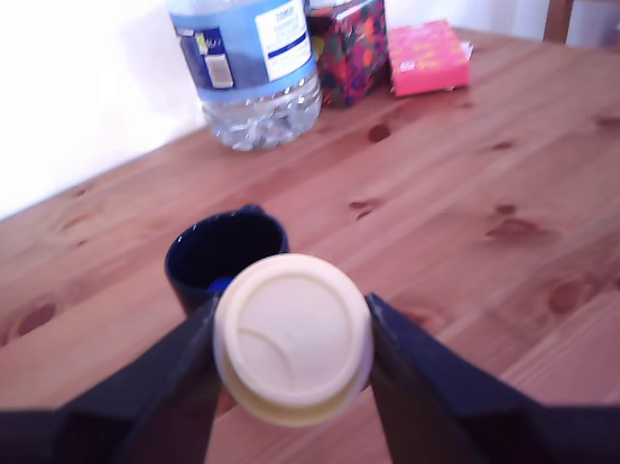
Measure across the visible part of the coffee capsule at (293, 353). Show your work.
Actual size ≈ 3.7 cm
Edges: (293, 253), (293, 426)
Size in the image = 426 - 253 = 173 px
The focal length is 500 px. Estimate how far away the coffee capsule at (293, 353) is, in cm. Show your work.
Depth = focal length × actual size / size in the image = 500 × 3.7 / 173 = 10.7 cm
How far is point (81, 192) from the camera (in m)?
0.638
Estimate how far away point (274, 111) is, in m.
0.588
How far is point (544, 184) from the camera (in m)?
0.452
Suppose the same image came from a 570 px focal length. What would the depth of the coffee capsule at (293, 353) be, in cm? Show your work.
Depth = focal length × actual size / size in the image = 570 × 3.7 / 173 = 12.2 cm
